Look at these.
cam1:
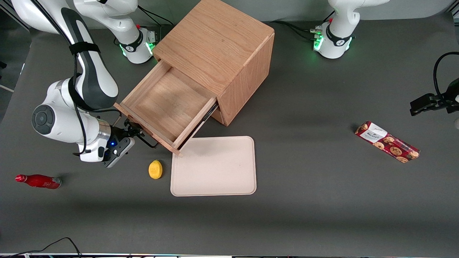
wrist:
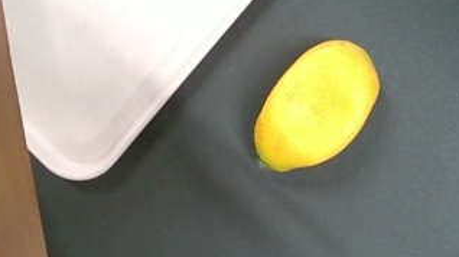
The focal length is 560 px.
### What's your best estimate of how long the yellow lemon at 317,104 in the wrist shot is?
roughly 3.4 inches

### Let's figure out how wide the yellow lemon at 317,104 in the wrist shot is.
roughly 2.1 inches

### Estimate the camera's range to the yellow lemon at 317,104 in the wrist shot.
roughly 12.1 inches

